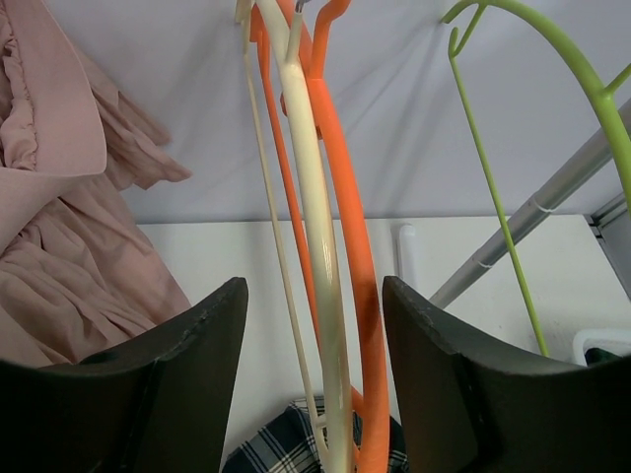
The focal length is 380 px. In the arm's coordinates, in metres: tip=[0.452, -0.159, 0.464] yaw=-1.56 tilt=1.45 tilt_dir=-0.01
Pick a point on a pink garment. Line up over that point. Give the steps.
Pink garment: at (59, 296)
Spot straight below the gripper: (312, 280)
Offset right in the image ≈ -0.112 m
Offset up in the image ≈ 0.005 m (measured parallel to the ground, though from here the point appears below the landing spot)
Image right, in the arm's axes = (cos(yaw), sin(yaw)) = (cos(-1.56), sin(-1.56)) = (0.011, -1.000)
Image up, in the arm's axes = (-sin(yaw), cos(yaw)) = (1.000, 0.011)
Move = offset right × image right + offset up × image up = -0.112 × (0.011, -1.000) + 0.005 × (1.000, 0.011) = (0.004, 0.112) m
Goal = tip + move = (0.452, -0.159) + (0.004, 0.112) = (0.456, -0.047) m
Length of the move = √(0.004² + 0.112²) = 0.112 m
Lined up before the move (within 0.02 m)? 0.112 ≥ 0.02, so no
